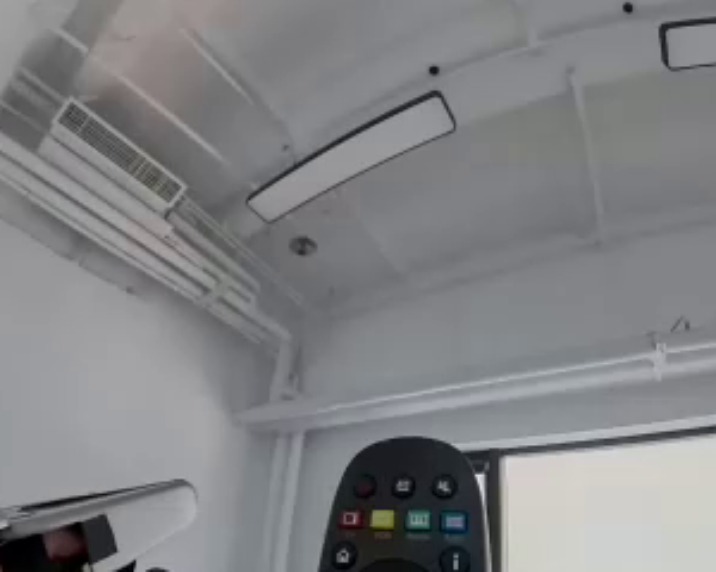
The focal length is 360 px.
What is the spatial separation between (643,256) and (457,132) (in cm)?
144.7

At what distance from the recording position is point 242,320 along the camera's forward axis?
2940 millimetres

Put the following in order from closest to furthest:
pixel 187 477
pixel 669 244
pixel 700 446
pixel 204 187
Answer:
pixel 700 446 < pixel 669 244 < pixel 187 477 < pixel 204 187

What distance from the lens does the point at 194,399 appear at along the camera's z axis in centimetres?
269.6

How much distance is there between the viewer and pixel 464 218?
2.64 meters

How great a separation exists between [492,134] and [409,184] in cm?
63.5

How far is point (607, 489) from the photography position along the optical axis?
1.69m

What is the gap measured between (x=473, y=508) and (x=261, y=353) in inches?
136.59

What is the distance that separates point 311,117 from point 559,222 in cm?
180.9

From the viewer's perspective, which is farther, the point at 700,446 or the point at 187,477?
the point at 187,477

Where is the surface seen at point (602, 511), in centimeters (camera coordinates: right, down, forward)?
(153.9, 131.1, 161.9)

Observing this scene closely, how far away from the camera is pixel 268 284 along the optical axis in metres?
3.38

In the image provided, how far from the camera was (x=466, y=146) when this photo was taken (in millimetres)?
2256

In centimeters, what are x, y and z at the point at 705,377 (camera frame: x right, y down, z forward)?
(199.4, 37.3, 149.7)

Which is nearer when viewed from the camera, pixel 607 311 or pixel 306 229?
pixel 607 311

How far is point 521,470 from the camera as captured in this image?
2.08 m

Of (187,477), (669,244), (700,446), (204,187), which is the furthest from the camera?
(204,187)

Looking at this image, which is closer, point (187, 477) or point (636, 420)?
point (636, 420)

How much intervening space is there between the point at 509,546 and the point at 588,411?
3.481 ft

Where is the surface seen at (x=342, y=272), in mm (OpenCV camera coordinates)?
(-137, -119, 3269)

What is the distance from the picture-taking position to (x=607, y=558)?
141.8 cm

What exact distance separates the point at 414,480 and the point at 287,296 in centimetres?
347.7

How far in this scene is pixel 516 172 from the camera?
230.2 cm
